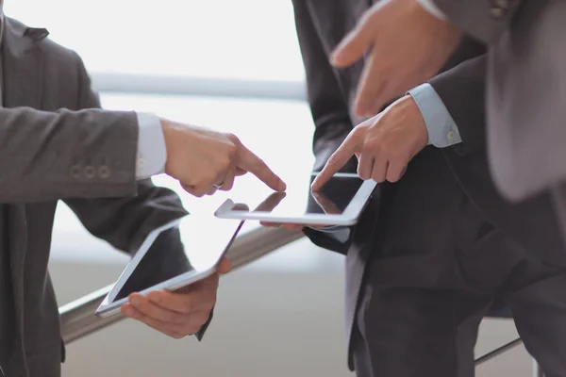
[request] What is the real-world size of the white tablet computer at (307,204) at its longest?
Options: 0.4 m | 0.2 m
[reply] 0.2 m
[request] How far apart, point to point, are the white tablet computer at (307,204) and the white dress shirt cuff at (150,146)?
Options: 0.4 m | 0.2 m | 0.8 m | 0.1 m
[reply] 0.2 m
